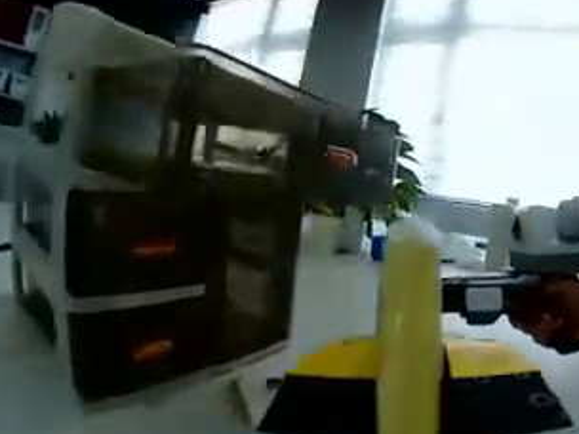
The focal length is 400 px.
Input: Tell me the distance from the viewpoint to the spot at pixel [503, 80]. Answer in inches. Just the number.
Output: 81.7
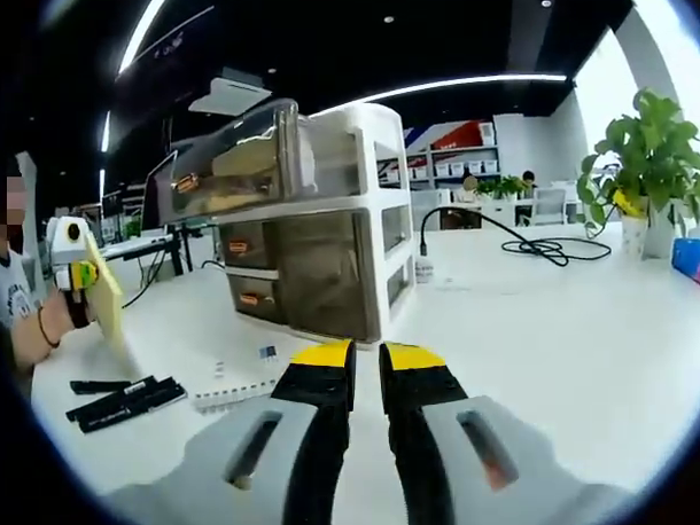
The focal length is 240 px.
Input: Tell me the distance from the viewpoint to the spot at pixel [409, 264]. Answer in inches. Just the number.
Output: 13.6
